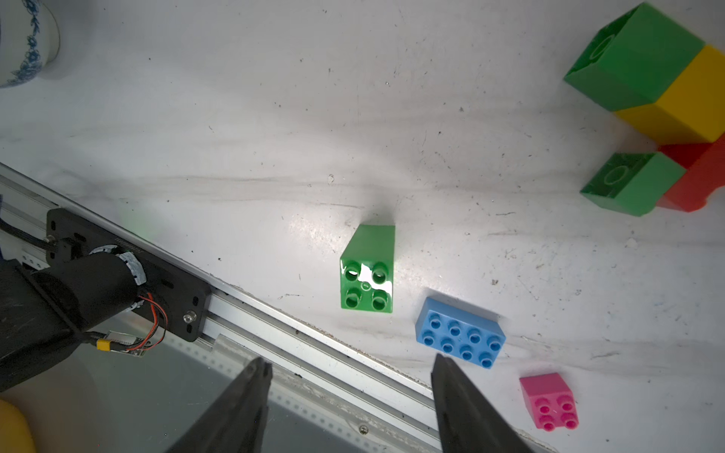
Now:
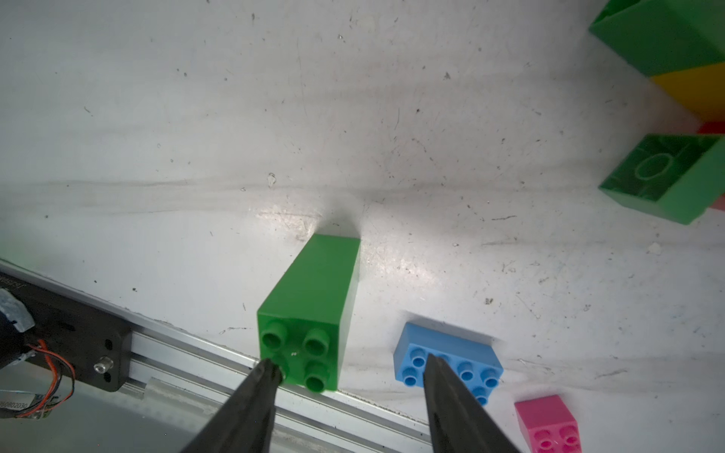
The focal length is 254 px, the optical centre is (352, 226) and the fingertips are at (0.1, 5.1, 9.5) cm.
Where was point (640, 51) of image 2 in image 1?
[599, 95]
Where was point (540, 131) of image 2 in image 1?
[531, 148]
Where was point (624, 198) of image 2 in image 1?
[598, 199]
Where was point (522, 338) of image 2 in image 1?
[524, 317]
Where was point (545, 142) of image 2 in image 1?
[535, 157]
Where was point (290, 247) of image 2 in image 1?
[340, 230]
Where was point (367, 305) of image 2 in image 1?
[396, 281]
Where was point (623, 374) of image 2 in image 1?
[616, 356]
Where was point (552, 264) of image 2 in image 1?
[546, 252]
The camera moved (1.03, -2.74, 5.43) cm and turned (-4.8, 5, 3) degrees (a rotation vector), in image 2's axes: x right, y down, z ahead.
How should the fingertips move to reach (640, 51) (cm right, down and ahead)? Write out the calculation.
Same point in image 1: (599, 95)
Lens distortion: small
With the camera's turn undone = (599, 95) rotated by (4.8, -5, -3) degrees = (562, 66)
Shift in x = 562 - 640 = -78 px
Pixels from centre = 562 - 352 = 210 px
Depth = (focal length * move right - pixels from centre * move ahead) / shift = (254 * 1.03 - 210 * 5.43) / (-78) = (261.62 - 1140.3) / (-78) = -878.68 / (-78) = 11.3 cm
Right of the camera: about 12.9 cm
Down from the camera: about -7.3 cm
Offset = (right, down, depth) - fingertips = (12.9, -7.3, 11.3) - (0.1, 5.1, 9.5) = (12.8, -12.4, 1.8) cm
Is that point where the fingertips would close? no
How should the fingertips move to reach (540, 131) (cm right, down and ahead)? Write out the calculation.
Same point in image 1: (531, 148)
Lens distortion: small
With the camera's turn undone = (531, 148) rotated by (4.8, -5, -3) degrees = (500, 120)
Shift in x = 500 - 540 = -40 px
Pixels from centre = 500 - 352 = 148 px
Depth = (focal length * move right - pixels from centre * move ahead) / shift = (254 * 1.03 - 148 * 5.43) / (-40) = (261.62 - 803.64) / (-40) = -542.02 / (-40) = 13.6 cm
Right of the camera: about 10.1 cm
Down from the camera: about -4.8 cm
Offset = (right, down, depth) - fingertips = (10.1, -4.8, 13.6) - (0.1, 5.1, 9.5) = (10.0, -9.9, 4.1) cm
Is that point where the fingertips would close? no
